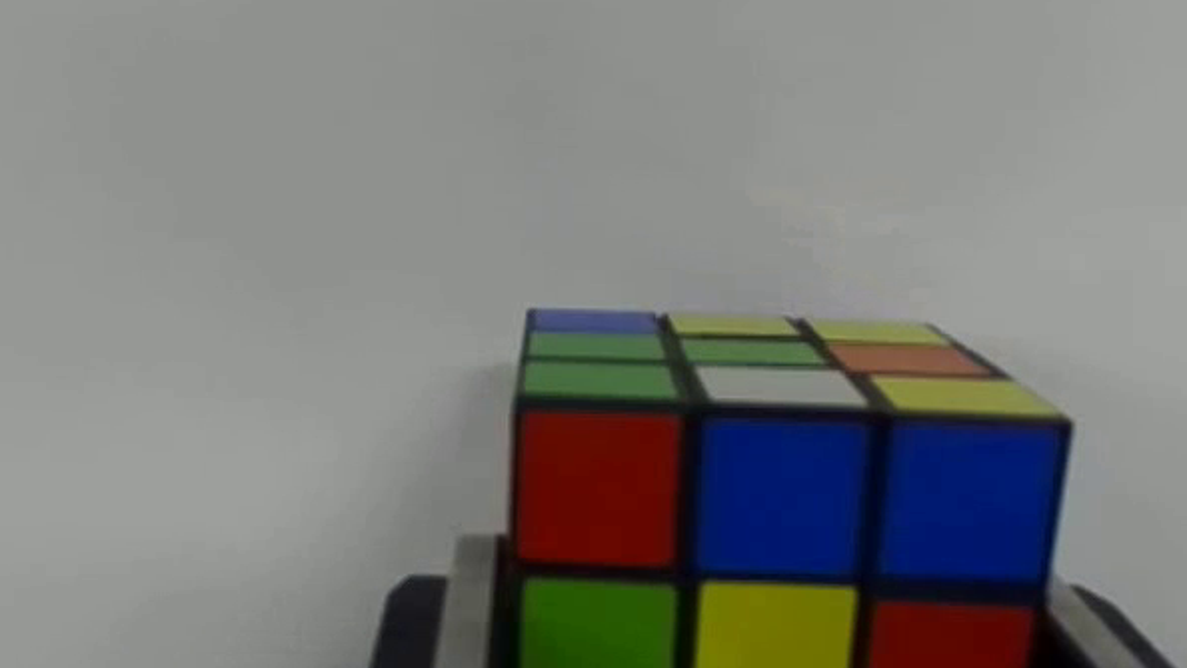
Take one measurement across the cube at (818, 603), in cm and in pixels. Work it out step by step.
Actual size: about 5.6 cm
Edges: (506, 583), (1035, 618)
Apparent size = sqrt((1035 - 506)^2 + (618 - 583)^2) = 530 px
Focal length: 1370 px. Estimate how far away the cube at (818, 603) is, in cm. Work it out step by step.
Distance = focal length * actual size / apparent size = 1370 * 5.6 / 530 = 14.5 cm
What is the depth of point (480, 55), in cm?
19.1
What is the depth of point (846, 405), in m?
0.144
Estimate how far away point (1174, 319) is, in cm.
19.1
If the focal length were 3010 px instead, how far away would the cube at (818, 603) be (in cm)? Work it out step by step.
Distance = focal length * actual size / apparent size = 3010 * 5.6 / 530 = 31.8 cm
